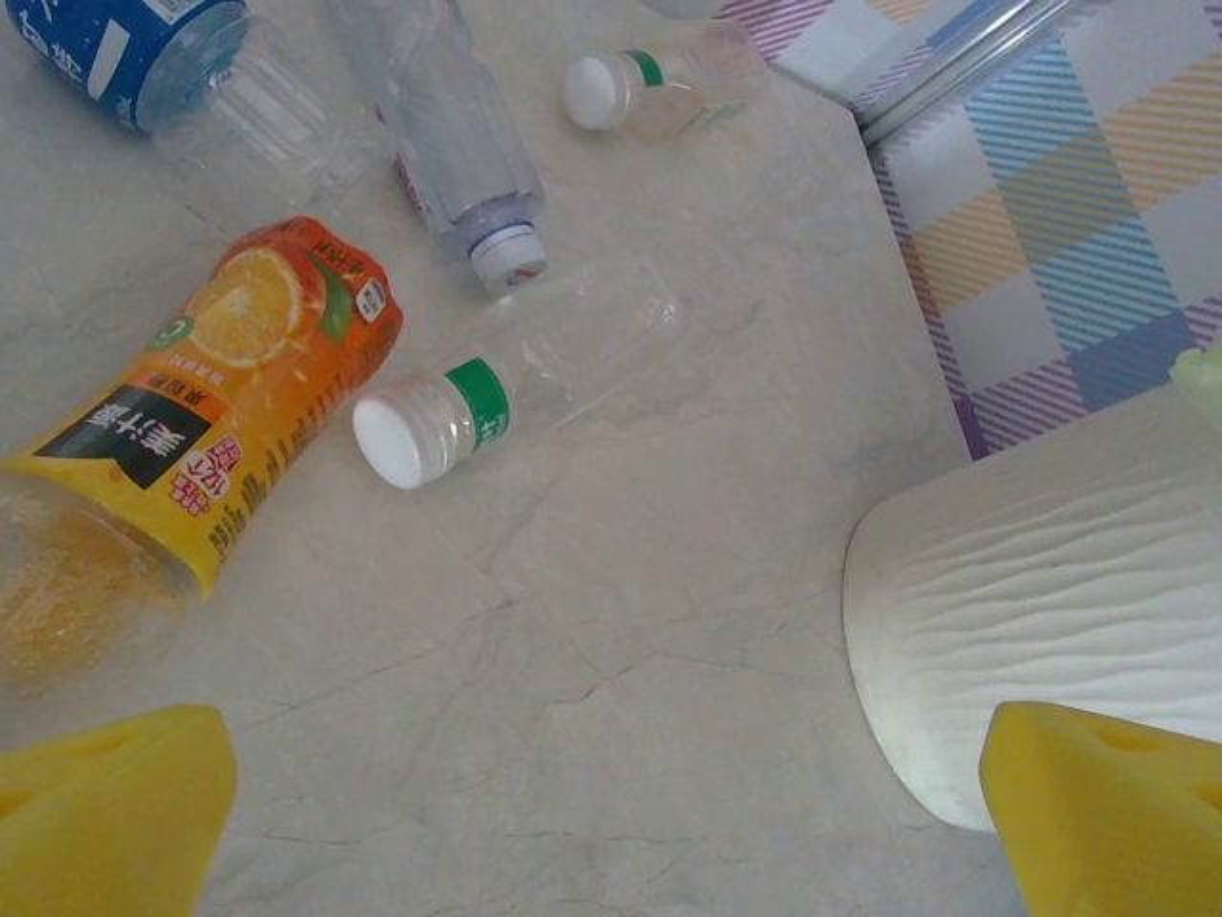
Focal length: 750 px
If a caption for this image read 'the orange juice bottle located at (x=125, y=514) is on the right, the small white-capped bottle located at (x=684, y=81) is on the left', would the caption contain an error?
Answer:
yes
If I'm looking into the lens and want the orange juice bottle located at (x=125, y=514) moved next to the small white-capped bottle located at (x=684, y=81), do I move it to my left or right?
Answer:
left
